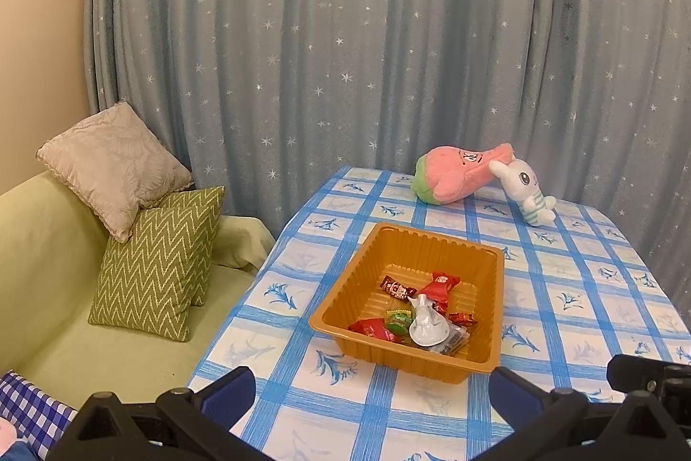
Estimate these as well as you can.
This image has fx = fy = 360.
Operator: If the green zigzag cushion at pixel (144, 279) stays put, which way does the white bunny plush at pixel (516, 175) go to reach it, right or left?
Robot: left
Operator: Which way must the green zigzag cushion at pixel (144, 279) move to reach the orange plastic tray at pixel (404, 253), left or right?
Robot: right
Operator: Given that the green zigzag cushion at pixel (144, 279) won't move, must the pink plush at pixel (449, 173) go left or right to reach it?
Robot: left
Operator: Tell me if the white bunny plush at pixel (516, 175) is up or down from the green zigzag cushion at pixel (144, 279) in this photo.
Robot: up
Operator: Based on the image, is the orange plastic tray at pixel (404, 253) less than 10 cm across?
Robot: no
